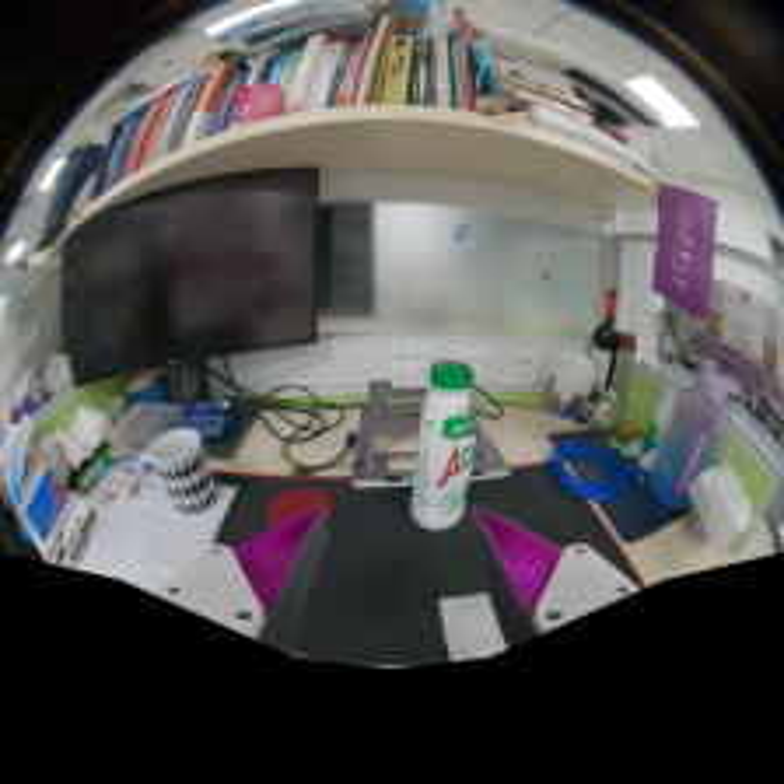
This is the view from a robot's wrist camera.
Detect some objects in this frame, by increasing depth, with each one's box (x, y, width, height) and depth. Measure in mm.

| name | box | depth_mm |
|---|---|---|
| white paper sheet | [438, 595, 70, 67] | 220 |
| black and white mug | [140, 427, 77, 87] | 279 |
| white bottle with green cap | [413, 360, 63, 172] | 308 |
| red round coaster | [266, 486, 66, 39] | 380 |
| blue coiled cable | [546, 441, 94, 59] | 392 |
| black computer monitor | [63, 168, 255, 217] | 408 |
| dark wine bottle | [592, 287, 28, 105] | 516 |
| gray laptop stand | [354, 382, 157, 108] | 588 |

